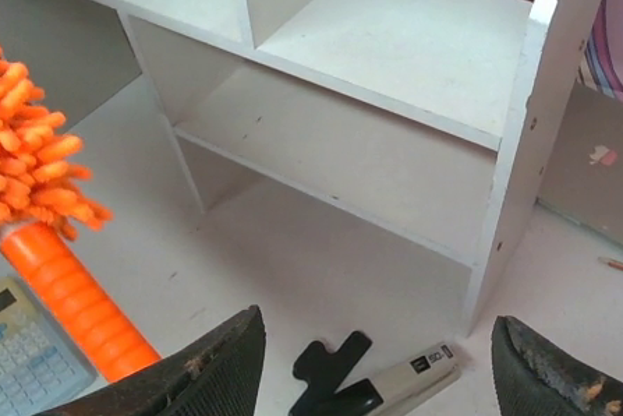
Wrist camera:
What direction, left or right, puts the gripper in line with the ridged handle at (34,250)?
The answer is left.

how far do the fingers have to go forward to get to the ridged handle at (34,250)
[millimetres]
It's 77 millimetres.

